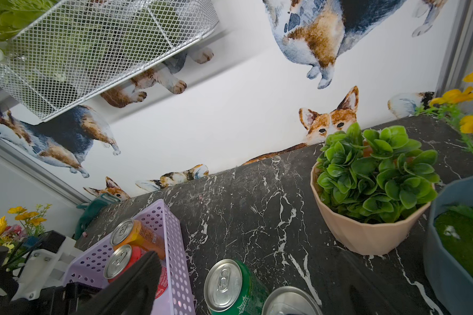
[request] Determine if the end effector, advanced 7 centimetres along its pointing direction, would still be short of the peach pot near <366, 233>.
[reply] yes
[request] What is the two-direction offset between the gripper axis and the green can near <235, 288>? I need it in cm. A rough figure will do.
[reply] 2 centimetres left, then 15 centimetres down
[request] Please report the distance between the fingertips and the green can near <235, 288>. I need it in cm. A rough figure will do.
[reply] 17 centimetres
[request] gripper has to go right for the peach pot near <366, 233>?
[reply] yes
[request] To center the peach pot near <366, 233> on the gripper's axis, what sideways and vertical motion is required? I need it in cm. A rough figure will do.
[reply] 14 centimetres right, then 8 centimetres down
